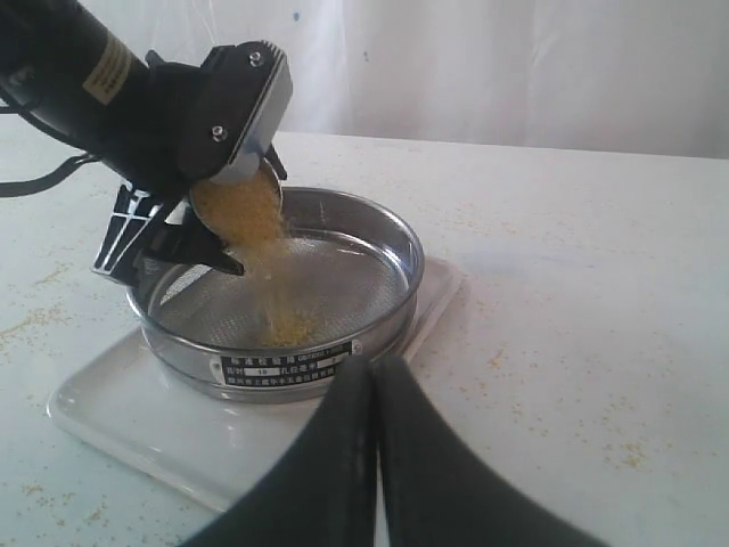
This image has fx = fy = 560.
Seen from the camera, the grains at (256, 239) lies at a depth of 35.8 cm.
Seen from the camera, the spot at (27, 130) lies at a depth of 85.3 cm.
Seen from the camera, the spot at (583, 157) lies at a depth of 65.7 cm.
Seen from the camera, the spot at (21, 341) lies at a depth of 42.1 cm.
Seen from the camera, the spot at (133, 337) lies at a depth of 41.2 cm.
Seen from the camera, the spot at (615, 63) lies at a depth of 67.4 cm.
